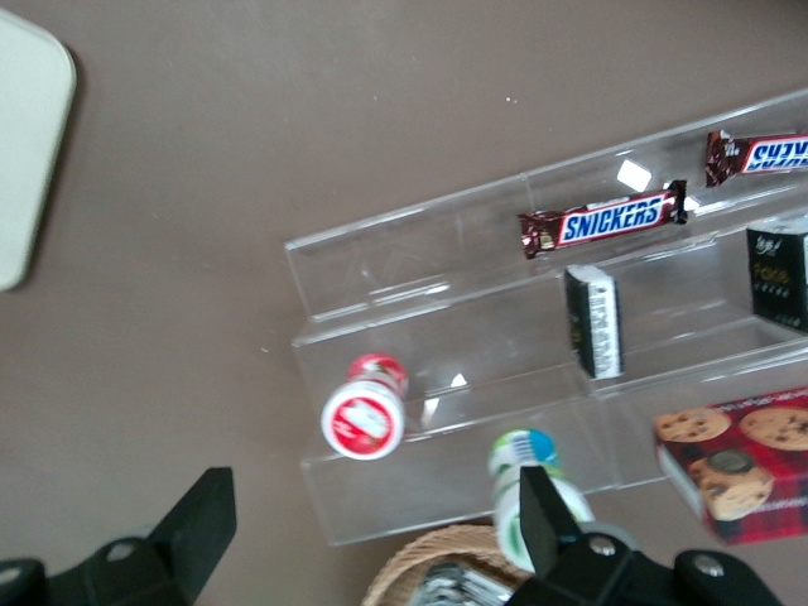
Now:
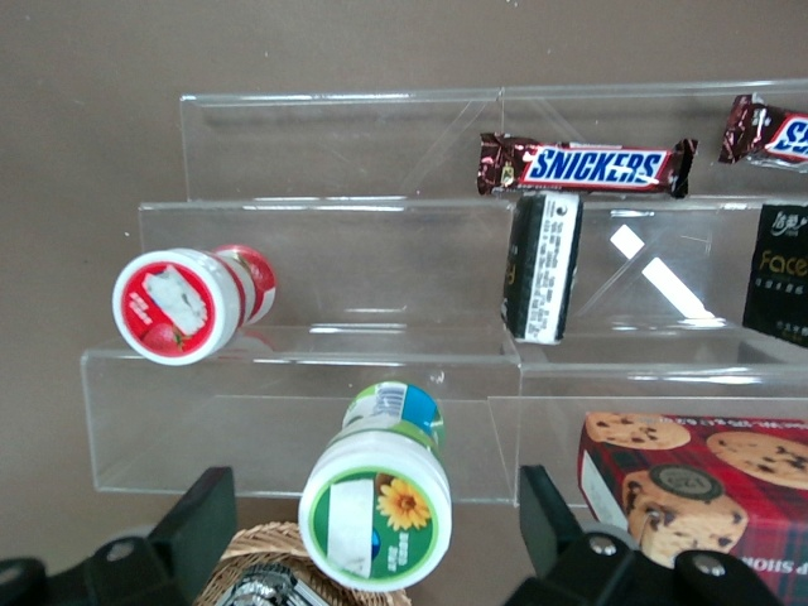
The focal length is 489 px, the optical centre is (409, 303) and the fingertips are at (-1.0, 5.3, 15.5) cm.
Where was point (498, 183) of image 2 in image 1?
[540, 248]
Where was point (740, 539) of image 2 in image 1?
[771, 492]
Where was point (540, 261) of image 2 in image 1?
[595, 326]
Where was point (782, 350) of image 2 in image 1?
[786, 332]
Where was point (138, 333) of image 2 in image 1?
[347, 446]
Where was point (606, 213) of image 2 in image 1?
[631, 262]
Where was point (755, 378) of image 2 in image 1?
[768, 364]
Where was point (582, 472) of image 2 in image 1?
[660, 461]
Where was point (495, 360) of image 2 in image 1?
[581, 398]
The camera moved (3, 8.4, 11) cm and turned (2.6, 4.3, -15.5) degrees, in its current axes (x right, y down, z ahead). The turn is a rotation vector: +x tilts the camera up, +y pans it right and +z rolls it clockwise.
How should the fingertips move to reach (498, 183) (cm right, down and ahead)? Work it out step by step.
In image 1: (540, 248)
Lens distortion: small
Corrected for the turn = (540, 248) rotated by (-2.6, -4.3, 15.5) degrees = (508, 302)
Parallax in y = 302 - 183 = 119 px
Pixels from centre = 302 - 303 = -1 px
Depth = (focal length * move down - pixels from centre * move ahead) / parallax = (489 * 8.4 - (-1) * 11) / 119 = (4107.6 - (-11)) / 119 = 4118.6 / 119 = 34.6 cm
Right of the camera = (x - centre x) * depth / focal length = (498 - 409) * 34.6 / 489 = 6.3 cm
Down from the camera = (y - centre y) * depth / focal length = (183 - 303) * 34.6 / 489 = -8.5 cm
From the fingertips = (right, down, depth) - fingertips = (6.3, -8.5, 34.6) - (-1.0, 5.3, 15.5) = (7.3, -13.8, 19.1) cm
Would closing now pinch that exact spot? no
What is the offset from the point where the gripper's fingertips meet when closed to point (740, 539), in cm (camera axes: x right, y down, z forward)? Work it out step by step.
In image 1: (771, 492)
Lens distortion: small
Corrected for the turn = (771, 492) rotated by (-2.6, -4.3, 15.5) degrees = (661, 592)
Parallax in x = 661 - 740 = -79 px
Pixels from centre = 661 - 409 = 252 px
Depth = (focal length * move right - pixels from centre * move ahead) / parallax = (489 * 3 - 252 * 11) / (-79) = (1467 - 2772) / (-79) = -1305 / (-79) = 16.5 cm
Right of the camera: about 11.3 cm
Down from the camera: about 8.1 cm
From the fingertips = (right, down, depth) - fingertips = (11.3, 8.1, 16.5) - (-1.0, 5.3, 15.5) = (12.3, 2.8, 1.0) cm
Would closing now pinch that exact spot? no
